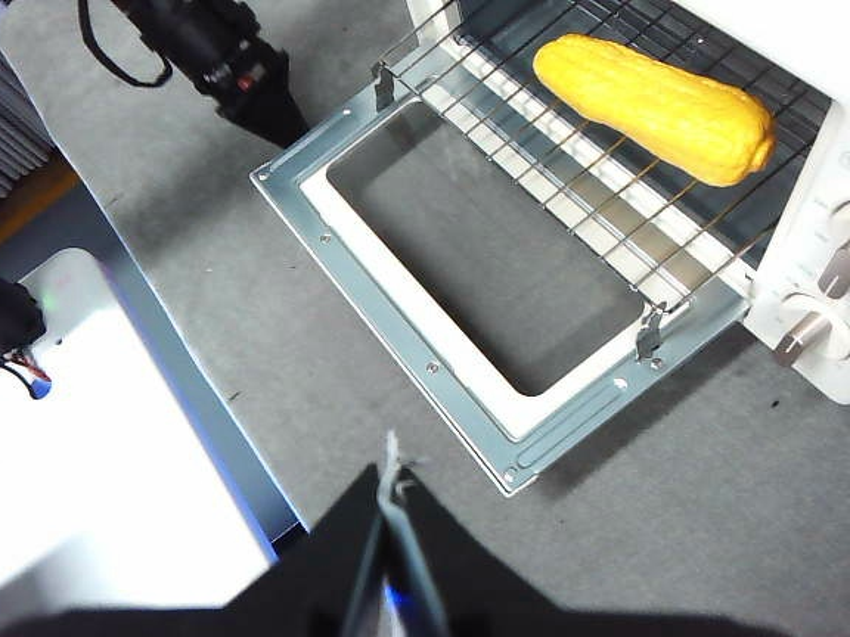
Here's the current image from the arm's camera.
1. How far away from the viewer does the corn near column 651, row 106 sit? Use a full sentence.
The corn near column 651, row 106 is at a depth of 322 millimetres.
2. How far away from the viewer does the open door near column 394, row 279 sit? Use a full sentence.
The open door near column 394, row 279 is at a depth of 415 millimetres.
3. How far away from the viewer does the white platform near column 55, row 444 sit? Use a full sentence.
The white platform near column 55, row 444 is at a depth of 478 millimetres.
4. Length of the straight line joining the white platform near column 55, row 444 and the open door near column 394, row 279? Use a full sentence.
The white platform near column 55, row 444 and the open door near column 394, row 279 are 274 millimetres apart.
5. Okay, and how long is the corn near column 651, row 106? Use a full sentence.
Based on the photo, the length of the corn near column 651, row 106 is estimated at 133 millimetres.
